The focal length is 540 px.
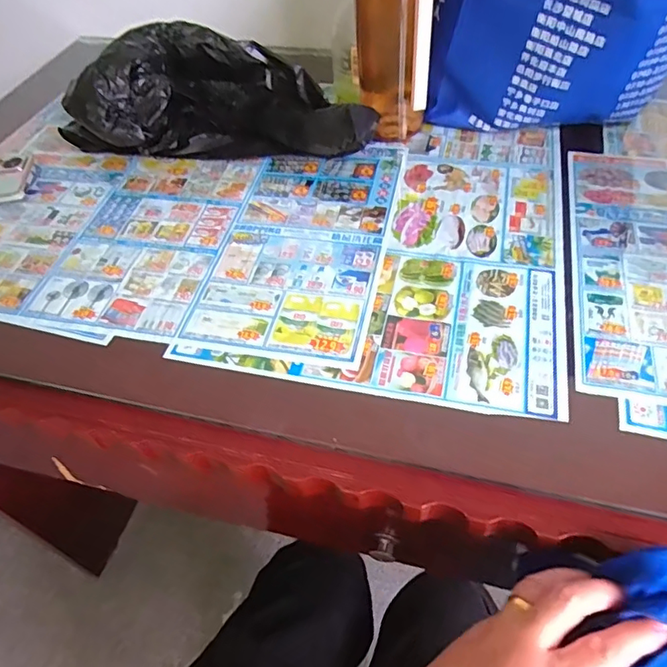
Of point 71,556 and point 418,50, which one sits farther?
point 71,556

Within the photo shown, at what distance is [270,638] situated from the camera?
49.3cm

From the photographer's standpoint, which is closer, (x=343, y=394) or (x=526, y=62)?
(x=343, y=394)

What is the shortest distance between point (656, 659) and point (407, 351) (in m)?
0.23

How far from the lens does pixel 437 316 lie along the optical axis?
421 millimetres

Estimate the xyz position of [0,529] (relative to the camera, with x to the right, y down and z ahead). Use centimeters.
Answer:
(-73.7, 43.4, 118.6)

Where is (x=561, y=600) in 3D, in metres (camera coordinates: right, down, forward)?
(0.119, 0.139, 0.279)

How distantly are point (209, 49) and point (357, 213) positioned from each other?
25.0 cm

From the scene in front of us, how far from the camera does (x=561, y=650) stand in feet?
0.87

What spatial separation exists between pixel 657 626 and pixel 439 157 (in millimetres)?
443

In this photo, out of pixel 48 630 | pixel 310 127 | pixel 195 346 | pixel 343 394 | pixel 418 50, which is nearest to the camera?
pixel 343 394

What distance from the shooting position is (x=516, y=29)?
0.48m

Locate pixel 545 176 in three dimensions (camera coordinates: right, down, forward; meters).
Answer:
(0.208, -0.155, 0.525)

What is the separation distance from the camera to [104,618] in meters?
0.99

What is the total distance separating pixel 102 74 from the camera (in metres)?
0.54

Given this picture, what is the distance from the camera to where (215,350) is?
414 millimetres

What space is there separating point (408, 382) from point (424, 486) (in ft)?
0.26

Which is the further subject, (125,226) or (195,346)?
(125,226)

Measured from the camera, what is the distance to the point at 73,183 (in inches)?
23.00

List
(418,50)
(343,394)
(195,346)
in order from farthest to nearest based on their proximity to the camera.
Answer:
(418,50), (195,346), (343,394)

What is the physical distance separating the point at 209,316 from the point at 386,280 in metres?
0.15

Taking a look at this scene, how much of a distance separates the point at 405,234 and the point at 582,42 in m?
0.22

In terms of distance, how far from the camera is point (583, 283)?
431 millimetres
